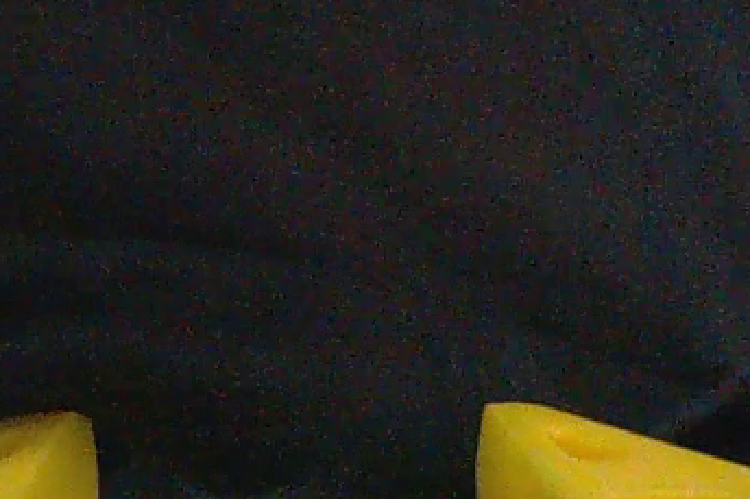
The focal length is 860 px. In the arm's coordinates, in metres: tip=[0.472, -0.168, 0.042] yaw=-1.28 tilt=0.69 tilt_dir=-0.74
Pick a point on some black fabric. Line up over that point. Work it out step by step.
Black fabric: at (264, 35)
Spot straight below the gripper: (247, 424)
Error right in the image ≈ 0.005 m
Error up in the image ≈ 0.044 m
Image right, in the arm's axes = (cos(yaw), sin(yaw)) = (cos(-1.28), sin(-1.28)) = (0.287, -0.958)
Image up, in the arm's axes = (-sin(yaw), cos(yaw)) = (0.958, 0.287)
Move = error right × image right + error up × image up = 0.005 × (0.287, -0.958) + 0.044 × (0.958, 0.287) = (0.044, 0.008) m
Target = tip + move = (0.472, -0.168) + (0.044, 0.008) = (0.516, -0.160) m
Length of the move = √(0.044² + 0.008²) = 0.045 m
Lined up before the move (within 0.02 m)? 0.045 ≥ 0.02, so no
